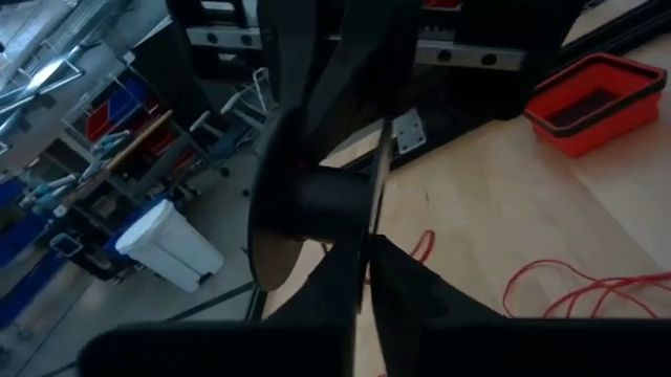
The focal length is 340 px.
- Do you think the spot at pixel x=28, y=64 or the spot at pixel x=153, y=193 is closer to the camera?
A. the spot at pixel x=153, y=193 B. the spot at pixel x=28, y=64
- A.
- please estimate depth for the spot at pixel x=18, y=145
A. 2.7 metres B. 6.7 metres C. 4.3 metres D. 1.7 metres
- C.
- Please verify whether the lens is less than 3 metres from the spot at pixel x=173, y=314.
A. No B. Yes
- B.
